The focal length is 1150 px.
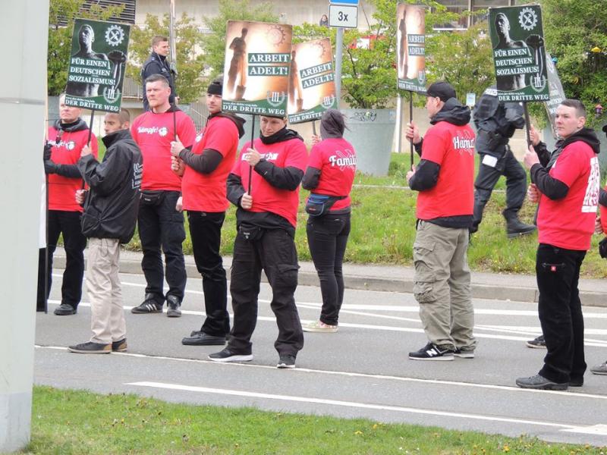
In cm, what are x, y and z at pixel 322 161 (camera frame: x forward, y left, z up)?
(1054, -18, 60)

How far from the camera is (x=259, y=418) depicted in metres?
6.73

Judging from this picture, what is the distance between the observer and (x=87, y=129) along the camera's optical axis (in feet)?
37.7

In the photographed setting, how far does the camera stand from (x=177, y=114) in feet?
36.5

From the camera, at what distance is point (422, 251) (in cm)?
935

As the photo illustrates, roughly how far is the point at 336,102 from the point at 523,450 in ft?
22.8

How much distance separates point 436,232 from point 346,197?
1.62 meters

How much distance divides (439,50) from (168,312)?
2042 cm

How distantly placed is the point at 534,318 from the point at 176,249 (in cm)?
387

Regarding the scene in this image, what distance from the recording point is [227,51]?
934 cm

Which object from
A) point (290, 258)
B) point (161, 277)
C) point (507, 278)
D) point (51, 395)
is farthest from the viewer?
point (507, 278)

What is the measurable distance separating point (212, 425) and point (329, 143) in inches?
177

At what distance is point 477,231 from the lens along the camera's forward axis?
52.6 ft

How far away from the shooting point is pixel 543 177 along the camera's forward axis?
8.25m

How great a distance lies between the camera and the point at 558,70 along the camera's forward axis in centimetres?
1808

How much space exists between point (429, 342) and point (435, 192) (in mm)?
1241

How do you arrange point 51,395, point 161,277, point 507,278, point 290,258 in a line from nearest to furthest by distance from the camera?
point 51,395, point 290,258, point 161,277, point 507,278

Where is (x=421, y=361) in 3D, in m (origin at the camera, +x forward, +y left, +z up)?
(9.41, -0.96, -1.09)

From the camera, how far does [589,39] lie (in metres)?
17.8

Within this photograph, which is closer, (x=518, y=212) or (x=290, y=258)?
(x=290, y=258)

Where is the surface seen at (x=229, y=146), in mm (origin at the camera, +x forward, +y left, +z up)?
(9828, 631, 689)

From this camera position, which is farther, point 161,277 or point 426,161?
point 161,277
